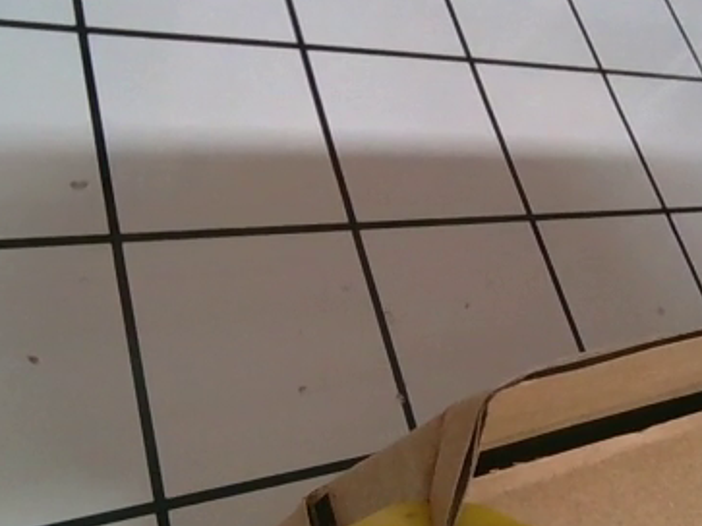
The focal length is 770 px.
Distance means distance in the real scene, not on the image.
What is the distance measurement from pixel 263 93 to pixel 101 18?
75 mm

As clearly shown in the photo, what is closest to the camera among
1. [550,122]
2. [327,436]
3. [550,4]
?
[327,436]

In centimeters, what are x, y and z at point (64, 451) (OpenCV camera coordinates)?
(-9.2, 6.1, 25.5)

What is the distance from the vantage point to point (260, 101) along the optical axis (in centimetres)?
35.0

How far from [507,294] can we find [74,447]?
0.640ft

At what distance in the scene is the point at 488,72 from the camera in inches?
16.55

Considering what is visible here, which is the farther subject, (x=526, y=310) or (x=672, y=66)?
(x=672, y=66)

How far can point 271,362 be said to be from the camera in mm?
295

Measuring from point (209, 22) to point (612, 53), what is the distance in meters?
0.259

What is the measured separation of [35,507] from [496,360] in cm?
18.7

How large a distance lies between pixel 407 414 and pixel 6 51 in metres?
0.214

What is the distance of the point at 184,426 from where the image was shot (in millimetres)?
272

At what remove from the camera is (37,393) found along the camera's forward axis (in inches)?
10.23

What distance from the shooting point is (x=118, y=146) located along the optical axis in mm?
314

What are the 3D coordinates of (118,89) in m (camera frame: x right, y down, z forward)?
(-0.095, -0.072, 0.326)

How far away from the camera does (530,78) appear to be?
43.3 centimetres

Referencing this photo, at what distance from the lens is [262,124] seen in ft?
1.132

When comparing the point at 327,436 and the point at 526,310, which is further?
the point at 526,310

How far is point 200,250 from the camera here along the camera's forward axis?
306 mm

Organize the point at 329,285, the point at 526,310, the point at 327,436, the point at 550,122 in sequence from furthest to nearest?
the point at 550,122 → the point at 526,310 → the point at 329,285 → the point at 327,436

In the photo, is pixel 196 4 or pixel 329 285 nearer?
pixel 329 285

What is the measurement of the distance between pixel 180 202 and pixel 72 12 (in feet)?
0.324

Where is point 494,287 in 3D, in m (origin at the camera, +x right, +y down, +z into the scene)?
(0.067, 0.011, 0.353)
